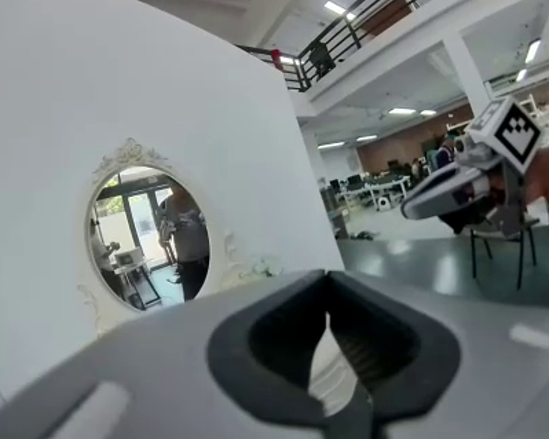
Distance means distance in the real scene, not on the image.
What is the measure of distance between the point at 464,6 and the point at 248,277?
3.456 meters

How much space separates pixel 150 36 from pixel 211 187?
2.757 feet

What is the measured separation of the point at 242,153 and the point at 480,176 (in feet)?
3.254

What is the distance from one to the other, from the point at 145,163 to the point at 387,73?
123.16 inches

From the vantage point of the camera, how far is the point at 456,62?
132.6 cm

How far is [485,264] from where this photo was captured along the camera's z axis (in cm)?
147.6

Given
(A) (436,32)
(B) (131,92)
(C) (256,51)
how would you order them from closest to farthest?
1. (B) (131,92)
2. (A) (436,32)
3. (C) (256,51)

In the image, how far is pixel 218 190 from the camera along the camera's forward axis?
0.943m

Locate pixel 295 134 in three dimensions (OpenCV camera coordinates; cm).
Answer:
(12.1, -54.3, 124.6)

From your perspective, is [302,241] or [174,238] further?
[302,241]

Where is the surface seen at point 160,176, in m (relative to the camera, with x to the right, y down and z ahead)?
(-0.480, -0.157, 0.830)

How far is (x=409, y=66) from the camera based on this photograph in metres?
2.068

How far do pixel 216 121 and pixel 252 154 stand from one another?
0.811 feet

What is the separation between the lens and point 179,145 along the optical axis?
850 millimetres

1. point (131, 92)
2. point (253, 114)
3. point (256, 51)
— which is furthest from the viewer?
point (256, 51)

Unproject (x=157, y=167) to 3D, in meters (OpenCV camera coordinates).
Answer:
(-0.475, -0.187, 0.790)

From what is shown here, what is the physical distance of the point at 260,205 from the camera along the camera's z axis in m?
1.065

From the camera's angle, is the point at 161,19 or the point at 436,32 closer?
the point at 161,19

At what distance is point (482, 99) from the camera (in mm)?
1271

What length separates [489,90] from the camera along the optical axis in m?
1.208

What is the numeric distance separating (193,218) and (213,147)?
33.3 cm

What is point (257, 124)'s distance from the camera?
109.0cm

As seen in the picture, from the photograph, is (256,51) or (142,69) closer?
(142,69)
